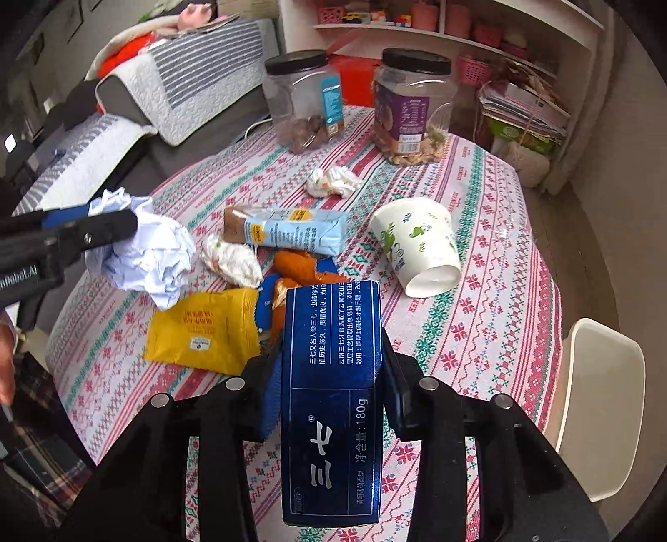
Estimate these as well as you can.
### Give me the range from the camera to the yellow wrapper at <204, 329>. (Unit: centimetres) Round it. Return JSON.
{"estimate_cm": 21}

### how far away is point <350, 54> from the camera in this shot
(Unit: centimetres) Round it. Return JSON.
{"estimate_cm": 83}

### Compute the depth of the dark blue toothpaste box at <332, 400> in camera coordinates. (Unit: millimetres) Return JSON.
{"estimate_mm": 89}

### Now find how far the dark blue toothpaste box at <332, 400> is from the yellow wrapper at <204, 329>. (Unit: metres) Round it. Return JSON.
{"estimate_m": 0.17}

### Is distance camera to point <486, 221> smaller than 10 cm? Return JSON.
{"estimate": false}

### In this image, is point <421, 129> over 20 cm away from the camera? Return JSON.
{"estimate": true}

